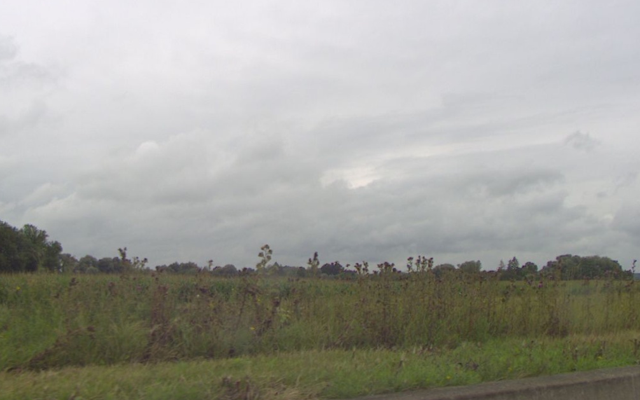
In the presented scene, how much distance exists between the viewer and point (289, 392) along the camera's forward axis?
107 inches

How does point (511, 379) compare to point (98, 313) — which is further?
point (98, 313)

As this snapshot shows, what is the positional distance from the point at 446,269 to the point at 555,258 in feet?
5.01

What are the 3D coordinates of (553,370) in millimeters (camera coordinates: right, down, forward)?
(1306, 940, 3773)

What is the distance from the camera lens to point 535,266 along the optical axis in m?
7.68

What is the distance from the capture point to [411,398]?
284cm

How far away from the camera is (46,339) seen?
3460mm

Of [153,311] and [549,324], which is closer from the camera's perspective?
[153,311]

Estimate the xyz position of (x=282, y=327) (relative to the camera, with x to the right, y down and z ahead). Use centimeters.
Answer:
(-28, 90, 461)

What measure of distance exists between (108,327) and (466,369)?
2129 mm

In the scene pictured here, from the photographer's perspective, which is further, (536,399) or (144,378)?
(536,399)

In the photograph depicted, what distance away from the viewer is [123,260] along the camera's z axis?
13.6ft

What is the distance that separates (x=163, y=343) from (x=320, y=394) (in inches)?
61.1

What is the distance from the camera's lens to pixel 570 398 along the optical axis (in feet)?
11.7

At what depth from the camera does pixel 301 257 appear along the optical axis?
17.2ft

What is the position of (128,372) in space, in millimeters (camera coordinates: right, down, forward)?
(-953, 826, 2968)

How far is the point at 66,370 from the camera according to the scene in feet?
10.2

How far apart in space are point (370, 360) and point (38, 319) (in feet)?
7.17

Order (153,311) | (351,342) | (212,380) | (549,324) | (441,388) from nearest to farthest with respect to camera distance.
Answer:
(212,380) < (441,388) < (153,311) < (351,342) < (549,324)

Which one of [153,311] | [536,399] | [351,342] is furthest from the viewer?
[351,342]

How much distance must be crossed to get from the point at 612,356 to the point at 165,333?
10.9 feet

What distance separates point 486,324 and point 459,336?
56 centimetres

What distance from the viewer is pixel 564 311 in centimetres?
707
